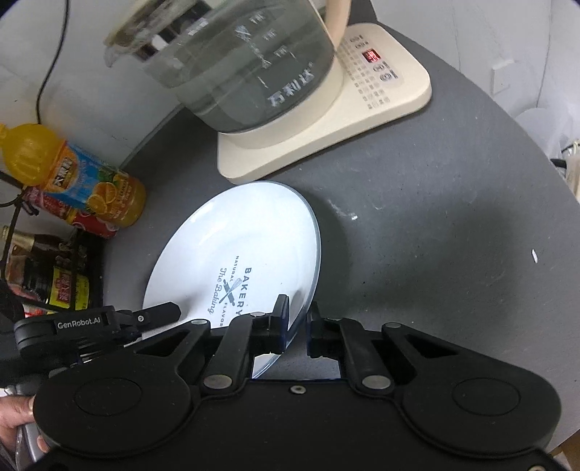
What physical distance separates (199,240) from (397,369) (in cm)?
19.8

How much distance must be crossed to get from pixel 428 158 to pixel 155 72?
232 mm

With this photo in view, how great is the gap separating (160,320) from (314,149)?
202mm

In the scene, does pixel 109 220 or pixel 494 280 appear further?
pixel 109 220

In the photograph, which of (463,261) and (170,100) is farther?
(170,100)

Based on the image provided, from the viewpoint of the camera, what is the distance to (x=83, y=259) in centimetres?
37.9

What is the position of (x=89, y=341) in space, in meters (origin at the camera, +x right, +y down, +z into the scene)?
(-0.147, 0.072, 0.139)

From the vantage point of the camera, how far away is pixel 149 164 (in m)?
0.378

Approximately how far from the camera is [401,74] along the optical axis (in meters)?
0.200

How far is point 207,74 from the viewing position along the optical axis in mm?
163

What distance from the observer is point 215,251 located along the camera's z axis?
21.9 cm

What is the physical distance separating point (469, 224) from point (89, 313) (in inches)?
11.05

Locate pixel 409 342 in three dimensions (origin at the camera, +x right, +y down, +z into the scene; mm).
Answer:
(36, 33, 77)

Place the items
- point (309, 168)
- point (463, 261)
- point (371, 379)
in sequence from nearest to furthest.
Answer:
point (371, 379) → point (463, 261) → point (309, 168)

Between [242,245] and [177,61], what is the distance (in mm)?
152

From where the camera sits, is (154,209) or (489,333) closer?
(489,333)

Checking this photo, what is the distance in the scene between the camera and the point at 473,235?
0.531 ft

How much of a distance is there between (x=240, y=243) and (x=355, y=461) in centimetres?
18.6

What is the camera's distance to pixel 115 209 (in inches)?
13.28

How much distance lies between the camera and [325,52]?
0.621 ft

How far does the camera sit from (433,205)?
0.183 m

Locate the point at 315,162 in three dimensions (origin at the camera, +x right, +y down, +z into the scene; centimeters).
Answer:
(1.7, -7.2, 24.4)

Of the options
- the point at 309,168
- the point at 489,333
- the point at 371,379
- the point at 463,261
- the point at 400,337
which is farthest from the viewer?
the point at 309,168
